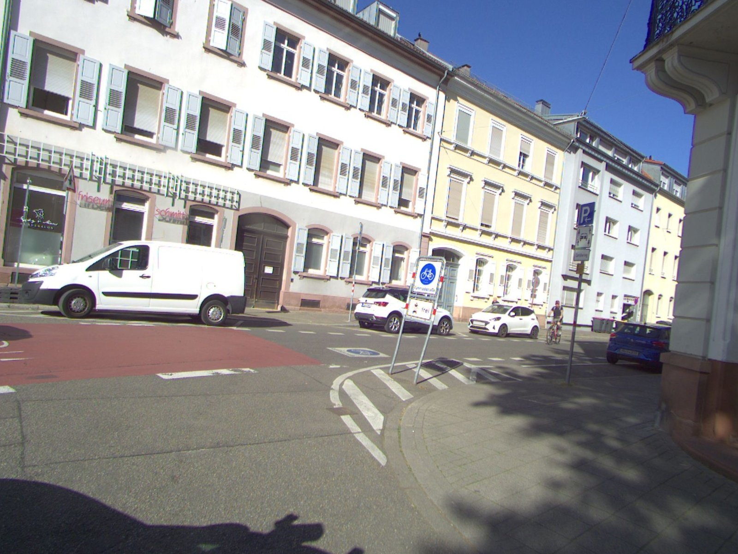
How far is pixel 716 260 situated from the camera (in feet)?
16.4

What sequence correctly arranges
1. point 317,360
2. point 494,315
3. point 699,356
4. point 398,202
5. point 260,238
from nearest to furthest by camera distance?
point 699,356 → point 317,360 → point 260,238 → point 494,315 → point 398,202

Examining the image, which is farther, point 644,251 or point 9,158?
point 644,251

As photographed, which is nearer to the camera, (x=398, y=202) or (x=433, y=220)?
(x=398, y=202)

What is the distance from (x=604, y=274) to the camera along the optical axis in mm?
34207

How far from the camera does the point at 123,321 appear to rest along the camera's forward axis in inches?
424

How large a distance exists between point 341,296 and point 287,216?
4192 mm

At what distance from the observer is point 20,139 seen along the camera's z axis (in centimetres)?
1326

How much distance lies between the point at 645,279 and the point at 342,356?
37679mm

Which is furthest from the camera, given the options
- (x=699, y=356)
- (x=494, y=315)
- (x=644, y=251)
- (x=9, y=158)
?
(x=644, y=251)

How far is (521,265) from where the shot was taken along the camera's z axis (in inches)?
1108

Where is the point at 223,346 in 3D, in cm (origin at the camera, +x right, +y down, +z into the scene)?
(-278, 128, 867)

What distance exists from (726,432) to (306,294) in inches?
622

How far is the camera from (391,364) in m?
9.56

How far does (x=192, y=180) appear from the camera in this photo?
16.1m

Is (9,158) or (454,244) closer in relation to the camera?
(9,158)

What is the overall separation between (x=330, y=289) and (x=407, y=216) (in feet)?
17.9

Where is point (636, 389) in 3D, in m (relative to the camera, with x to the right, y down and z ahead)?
(5.40, 2.19, 9.09)

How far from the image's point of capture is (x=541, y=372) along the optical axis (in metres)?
11.1

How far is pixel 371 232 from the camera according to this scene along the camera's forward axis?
830 inches

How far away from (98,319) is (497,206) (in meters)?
21.5

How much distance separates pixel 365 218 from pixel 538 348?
30.1 ft

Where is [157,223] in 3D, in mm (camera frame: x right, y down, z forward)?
(-7211, -1748, 15574)
